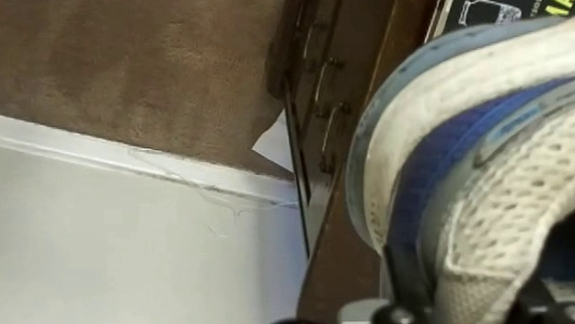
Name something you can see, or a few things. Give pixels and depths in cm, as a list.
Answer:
- heel collar (489, 266): 13.6 cm

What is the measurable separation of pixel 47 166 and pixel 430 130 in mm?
1226

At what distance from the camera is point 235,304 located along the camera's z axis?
3.474 ft

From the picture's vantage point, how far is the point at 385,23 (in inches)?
19.90

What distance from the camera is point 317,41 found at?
0.895 m

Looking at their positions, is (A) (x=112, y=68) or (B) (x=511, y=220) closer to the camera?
(B) (x=511, y=220)

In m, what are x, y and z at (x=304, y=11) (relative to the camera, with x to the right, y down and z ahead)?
(0.030, -0.240, 1.100)

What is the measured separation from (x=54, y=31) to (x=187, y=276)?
1.756ft

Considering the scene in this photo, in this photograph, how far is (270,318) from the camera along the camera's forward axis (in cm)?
104.6

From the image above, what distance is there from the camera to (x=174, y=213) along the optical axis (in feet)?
4.121

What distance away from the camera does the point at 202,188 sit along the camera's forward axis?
1365 millimetres

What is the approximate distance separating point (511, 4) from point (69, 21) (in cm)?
99.3

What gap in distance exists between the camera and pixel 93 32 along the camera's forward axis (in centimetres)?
129.2

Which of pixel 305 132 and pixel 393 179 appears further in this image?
pixel 305 132

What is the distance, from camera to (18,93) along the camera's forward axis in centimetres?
134.0

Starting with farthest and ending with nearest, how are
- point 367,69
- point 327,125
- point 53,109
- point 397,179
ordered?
point 53,109, point 327,125, point 367,69, point 397,179

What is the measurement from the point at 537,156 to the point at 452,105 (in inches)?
1.20

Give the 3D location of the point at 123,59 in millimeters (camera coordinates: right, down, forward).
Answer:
(-307, -193, 1318)
